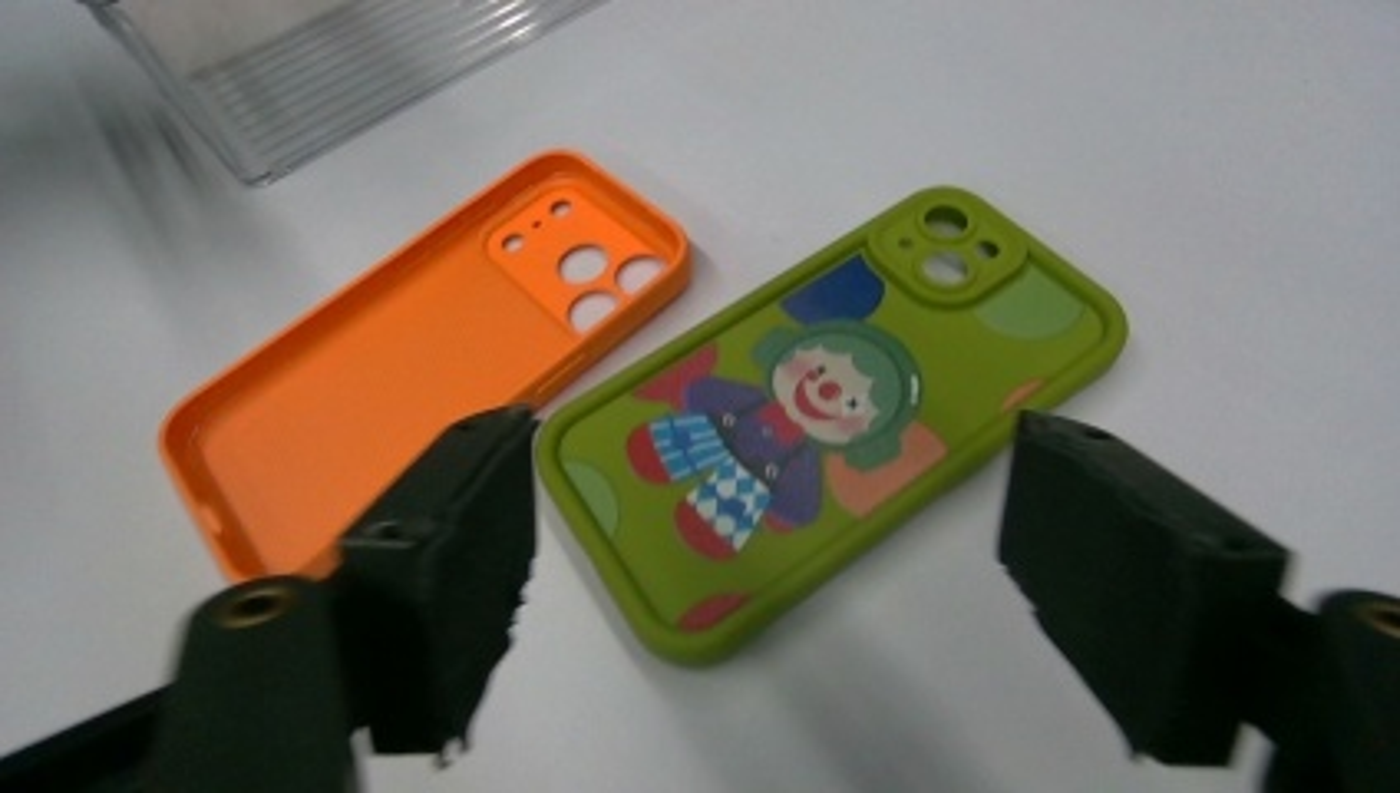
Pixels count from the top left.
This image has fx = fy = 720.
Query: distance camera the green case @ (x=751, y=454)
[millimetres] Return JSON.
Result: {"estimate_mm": 178}
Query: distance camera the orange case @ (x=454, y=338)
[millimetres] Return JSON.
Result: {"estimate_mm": 220}
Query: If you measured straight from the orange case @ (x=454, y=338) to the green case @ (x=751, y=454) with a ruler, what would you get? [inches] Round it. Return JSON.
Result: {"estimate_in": 4}
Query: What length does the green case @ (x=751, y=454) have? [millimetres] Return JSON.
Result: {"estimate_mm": 147}
